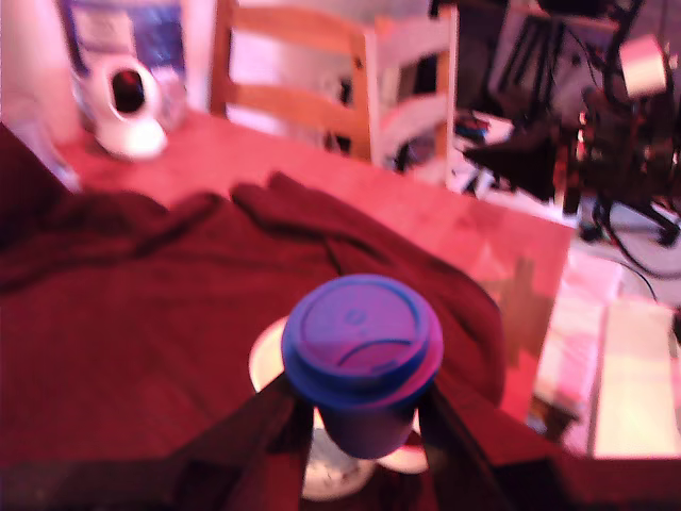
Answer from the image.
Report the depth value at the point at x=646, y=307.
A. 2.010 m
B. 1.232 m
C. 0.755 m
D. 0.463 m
D
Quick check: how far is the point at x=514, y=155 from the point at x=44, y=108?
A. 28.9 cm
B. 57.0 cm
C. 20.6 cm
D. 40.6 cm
B
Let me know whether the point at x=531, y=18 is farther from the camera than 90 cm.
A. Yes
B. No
A
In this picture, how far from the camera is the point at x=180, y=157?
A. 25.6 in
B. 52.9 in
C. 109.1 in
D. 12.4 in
A
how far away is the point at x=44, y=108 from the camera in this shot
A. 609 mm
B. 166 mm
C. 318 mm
A
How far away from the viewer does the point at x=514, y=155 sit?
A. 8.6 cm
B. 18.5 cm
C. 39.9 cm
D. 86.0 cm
C
